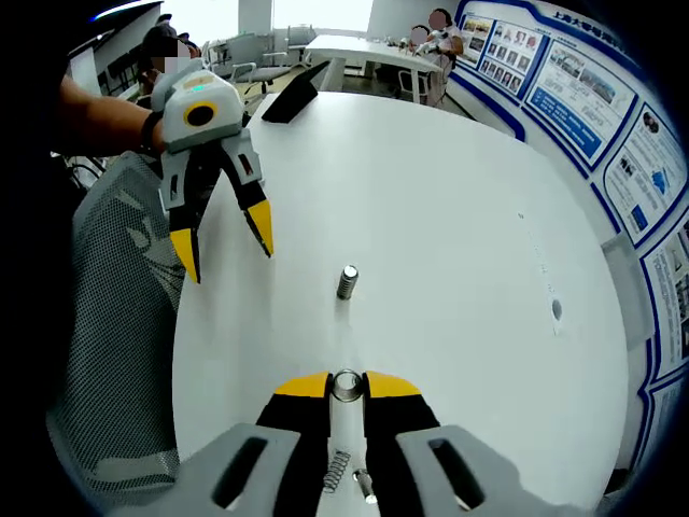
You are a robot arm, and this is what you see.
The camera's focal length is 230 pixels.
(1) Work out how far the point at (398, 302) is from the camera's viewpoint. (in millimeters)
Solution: The camera is 256 mm from the point at (398, 302).
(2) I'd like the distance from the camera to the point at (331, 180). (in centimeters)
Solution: Its depth is about 33.7 cm.
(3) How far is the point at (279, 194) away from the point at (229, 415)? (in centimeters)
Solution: Best guess: 29.5 cm.
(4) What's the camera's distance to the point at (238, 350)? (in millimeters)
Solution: 208 mm from the camera.
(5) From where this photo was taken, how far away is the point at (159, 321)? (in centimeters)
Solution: Roughly 20.5 cm from the viewpoint.
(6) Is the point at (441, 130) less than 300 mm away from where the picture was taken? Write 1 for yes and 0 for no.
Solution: 0
